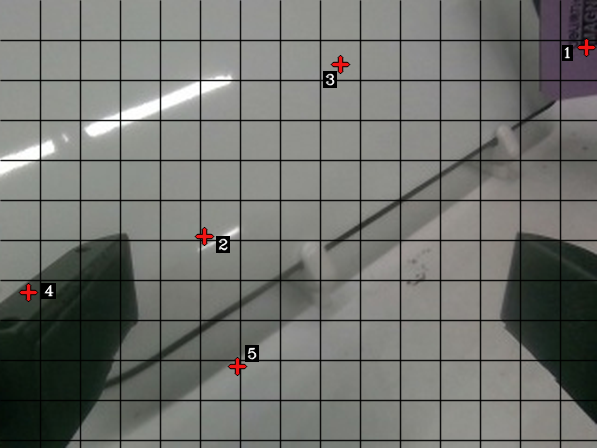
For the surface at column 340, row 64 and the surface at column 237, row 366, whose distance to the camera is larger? The surface at column 340, row 64.
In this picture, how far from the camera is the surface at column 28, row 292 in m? ~0.066 m.
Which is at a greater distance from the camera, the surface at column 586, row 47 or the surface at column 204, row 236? The surface at column 586, row 47.
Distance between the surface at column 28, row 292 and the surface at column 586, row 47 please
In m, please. ~0.322 m.
